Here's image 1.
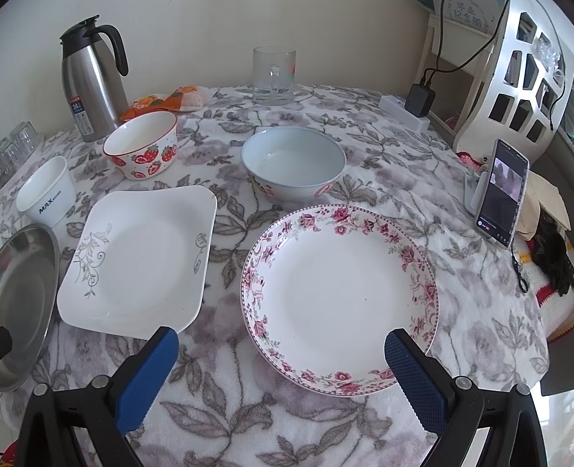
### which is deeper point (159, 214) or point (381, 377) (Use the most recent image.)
point (159, 214)

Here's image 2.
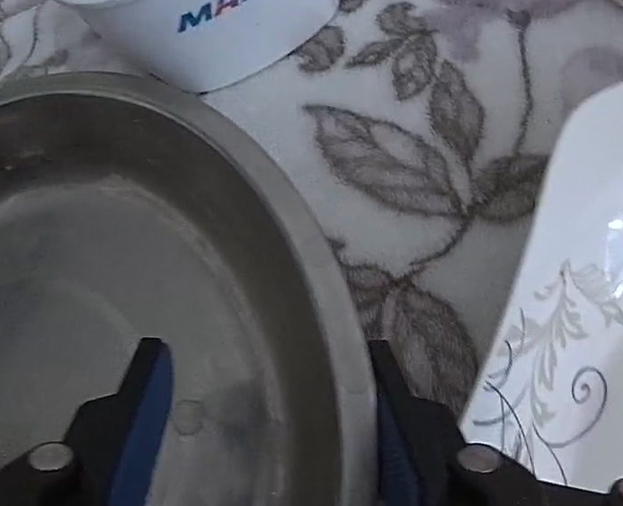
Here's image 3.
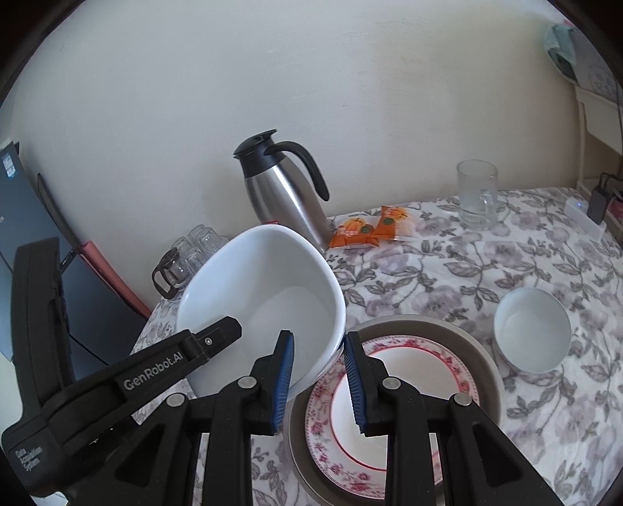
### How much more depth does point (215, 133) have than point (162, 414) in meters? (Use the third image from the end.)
0.223

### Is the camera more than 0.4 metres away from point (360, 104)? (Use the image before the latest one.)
no

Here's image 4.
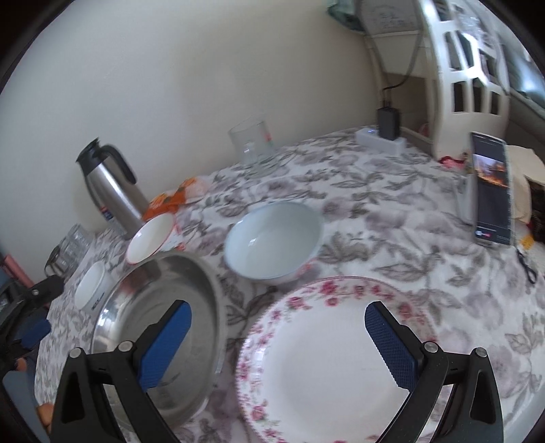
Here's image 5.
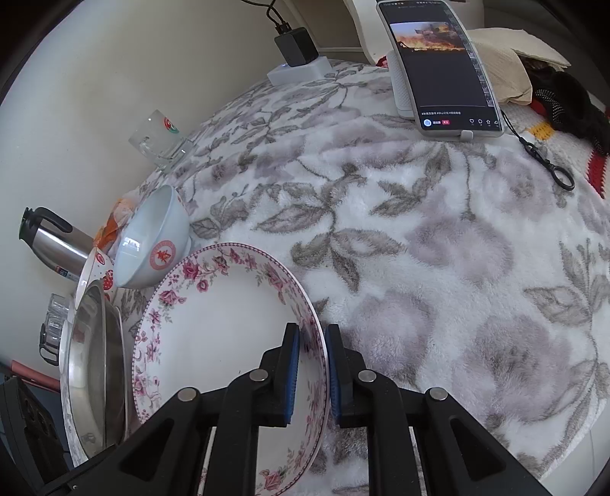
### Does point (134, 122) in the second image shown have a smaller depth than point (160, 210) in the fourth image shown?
yes

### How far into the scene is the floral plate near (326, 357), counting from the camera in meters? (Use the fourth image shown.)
0.171

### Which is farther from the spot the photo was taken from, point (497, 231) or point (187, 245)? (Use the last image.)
point (187, 245)

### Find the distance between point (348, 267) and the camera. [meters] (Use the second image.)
0.152

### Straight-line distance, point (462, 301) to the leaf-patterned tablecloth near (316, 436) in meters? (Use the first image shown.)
0.208

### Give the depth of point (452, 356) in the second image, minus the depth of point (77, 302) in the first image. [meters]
-0.038

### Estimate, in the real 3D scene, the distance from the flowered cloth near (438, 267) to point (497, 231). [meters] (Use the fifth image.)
0.047

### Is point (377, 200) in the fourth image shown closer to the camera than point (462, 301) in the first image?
no

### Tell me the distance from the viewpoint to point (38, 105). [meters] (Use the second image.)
0.160

